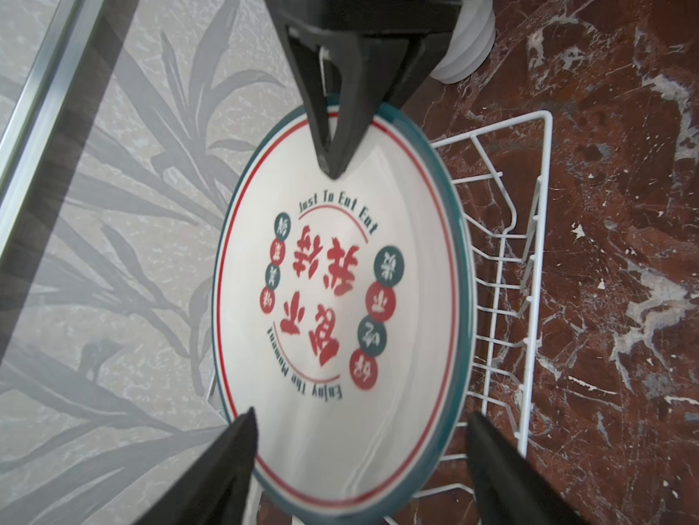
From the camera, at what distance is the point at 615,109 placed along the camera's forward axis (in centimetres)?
27.0

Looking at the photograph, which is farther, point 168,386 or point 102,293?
point 168,386

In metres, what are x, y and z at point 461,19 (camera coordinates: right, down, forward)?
(0.131, -0.264, 0.335)

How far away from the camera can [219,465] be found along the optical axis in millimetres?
81

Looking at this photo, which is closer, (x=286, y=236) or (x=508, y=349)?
(x=286, y=236)

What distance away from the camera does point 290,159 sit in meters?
0.187

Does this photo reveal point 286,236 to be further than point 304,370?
Yes

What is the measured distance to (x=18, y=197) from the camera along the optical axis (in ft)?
1.043

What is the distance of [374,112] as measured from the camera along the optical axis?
126mm

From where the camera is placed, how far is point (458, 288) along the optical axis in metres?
0.103

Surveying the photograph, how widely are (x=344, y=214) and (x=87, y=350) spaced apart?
423mm

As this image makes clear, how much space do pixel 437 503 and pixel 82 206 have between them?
52.2 centimetres

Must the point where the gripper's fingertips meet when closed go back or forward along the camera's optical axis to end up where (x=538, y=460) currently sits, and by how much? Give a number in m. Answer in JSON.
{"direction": "back", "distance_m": 0.025}

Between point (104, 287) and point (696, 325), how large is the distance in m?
0.603

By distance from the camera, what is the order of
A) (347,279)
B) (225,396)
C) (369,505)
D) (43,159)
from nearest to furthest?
(369,505) < (347,279) < (225,396) < (43,159)

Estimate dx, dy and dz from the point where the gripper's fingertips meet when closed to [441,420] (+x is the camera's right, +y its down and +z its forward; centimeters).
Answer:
(2.9, 0.1, 0.8)

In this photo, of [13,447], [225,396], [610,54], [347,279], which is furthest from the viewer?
[13,447]

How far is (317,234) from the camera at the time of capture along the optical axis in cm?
17.6

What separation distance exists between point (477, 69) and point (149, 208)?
491 mm

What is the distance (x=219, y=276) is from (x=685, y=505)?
1.168ft

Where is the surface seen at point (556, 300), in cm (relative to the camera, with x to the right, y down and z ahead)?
(19.5, 3.3, 26.7)

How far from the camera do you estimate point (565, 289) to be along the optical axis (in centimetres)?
26.5

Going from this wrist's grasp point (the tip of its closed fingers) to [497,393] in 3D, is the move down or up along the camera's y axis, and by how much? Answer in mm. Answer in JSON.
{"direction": "down", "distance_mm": 70}

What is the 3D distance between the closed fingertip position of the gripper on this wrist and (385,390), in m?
0.035

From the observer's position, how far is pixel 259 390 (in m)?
0.188

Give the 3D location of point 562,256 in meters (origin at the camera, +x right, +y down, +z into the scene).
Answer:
(0.204, -0.006, 0.273)

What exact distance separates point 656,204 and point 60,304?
2.057ft
